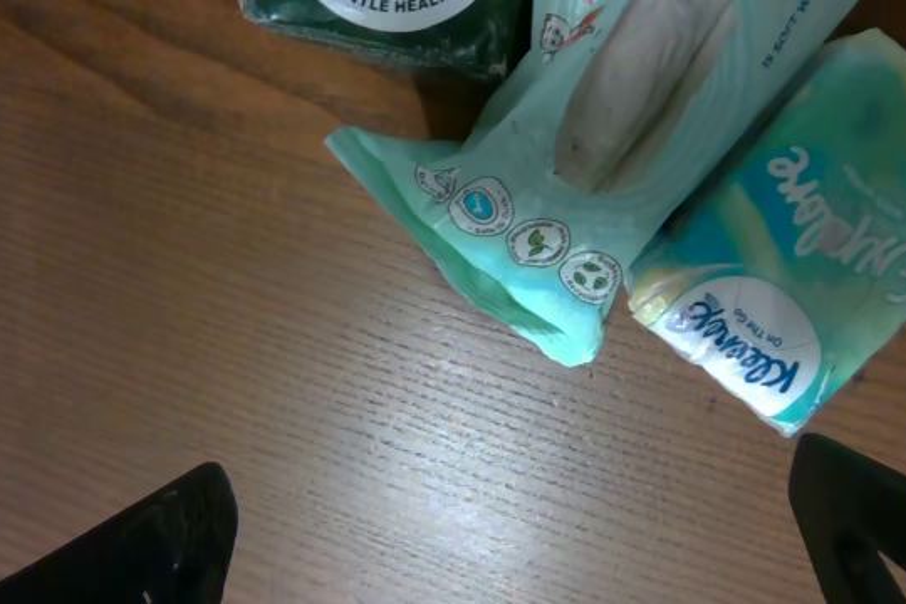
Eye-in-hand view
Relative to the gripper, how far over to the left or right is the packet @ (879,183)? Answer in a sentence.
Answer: For the fingers to line up with the packet @ (879,183), the hand should shift 76 millimetres to the right.
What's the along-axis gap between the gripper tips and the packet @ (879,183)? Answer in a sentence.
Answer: The approach-axis offset between the TCP and the packet @ (879,183) is 36 millimetres.
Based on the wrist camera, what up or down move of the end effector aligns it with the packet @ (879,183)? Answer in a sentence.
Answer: In the gripper frame, the vertical correction needed to align with the packet @ (879,183) is 47 millimetres up.
